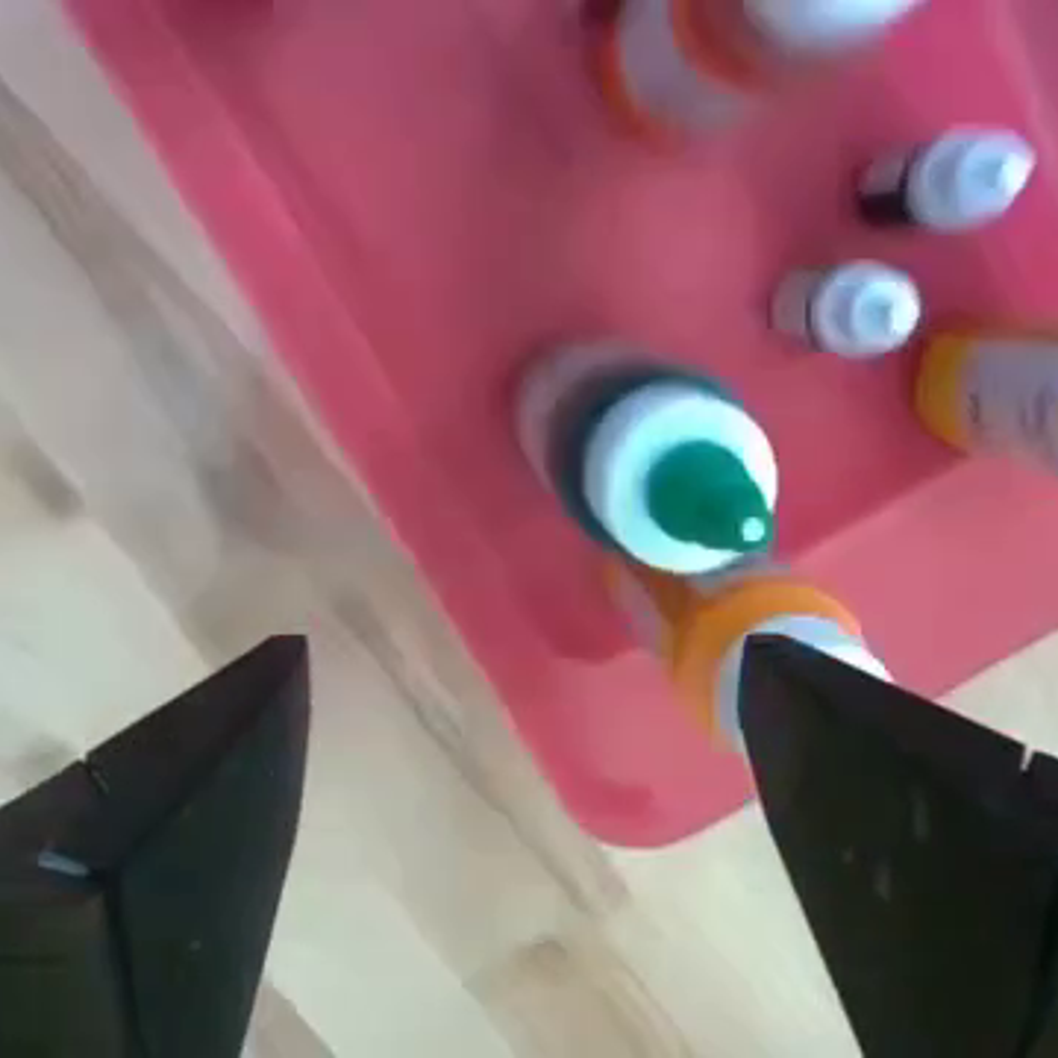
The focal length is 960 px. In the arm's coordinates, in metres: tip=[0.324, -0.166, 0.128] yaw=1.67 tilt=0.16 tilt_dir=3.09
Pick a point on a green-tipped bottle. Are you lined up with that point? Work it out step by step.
Green-tipped bottle: at (674, 477)
Spot straight below the gripper: (486, 488)
Gap right in the picture: about 0.022 m
Gap up in the picture: about 0.019 m
Picture right, in the arm's axes = (cos(yaw), sin(yaw)) = (cos(1.67), sin(1.67)) = (-0.099, 0.995)
Picture up, in the arm's axes = (-sin(yaw), cos(yaw)) = (-0.995, -0.099)
Move = gap right * picture right + gap up * picture up = 0.022 * (-0.099, 0.995) + 0.019 * (-0.995, -0.099) = (-0.021, 0.020) m
Goal = tip + move = (0.324, -0.166) + (-0.021, 0.020) = (0.303, -0.146) m
Length of the move = sqrt((-0.021)^2 + 0.020^2) = 0.029 m
Lined up (within 0.02 m)? 0.029 >= 0.02, so no
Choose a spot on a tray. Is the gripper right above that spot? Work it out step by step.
Tray: at (407, 295)
Spot straight below the gripper: (486, 488)
Gap right in the picture: about -0.019 m
Gap up in the picture: about 0.047 m
Picture right, in the arm's axes = (cos(yaw), sin(yaw)) = (cos(1.67), sin(1.67)) = (-0.099, 0.995)
Picture up, in the arm's axes = (-sin(yaw), cos(yaw)) = (-0.995, -0.099)
Move = gap right * picture right + gap up * picture up = -0.019 * (-0.099, 0.995) + 0.047 * (-0.995, -0.099) = (-0.045, -0.024) m
Goal = tip + move = (0.324, -0.166) + (-0.045, -0.024) = (0.279, -0.190) m
Length of the move = sqrt((-0.045)^2 + (-0.024)^2) = 0.051 m
Lined up (within 0.02 m)? 0.051 >= 0.02, so no
